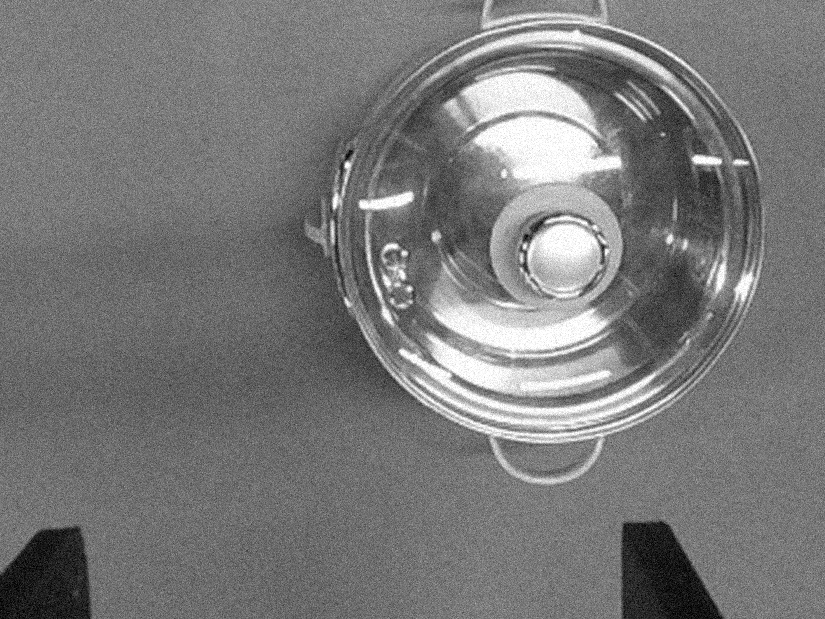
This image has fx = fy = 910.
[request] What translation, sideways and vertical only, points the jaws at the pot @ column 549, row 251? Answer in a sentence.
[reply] The sideways and vertical offset from the gripper's axis to the pot @ column 549, row 251 is 0.082 metres to the right and 0.003 metres up.
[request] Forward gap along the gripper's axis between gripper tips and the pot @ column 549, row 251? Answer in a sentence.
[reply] Ignoring sideways offset, the pot @ column 549, row 251 is ahead of the fingertips along the approach axis by 0.302 metres.
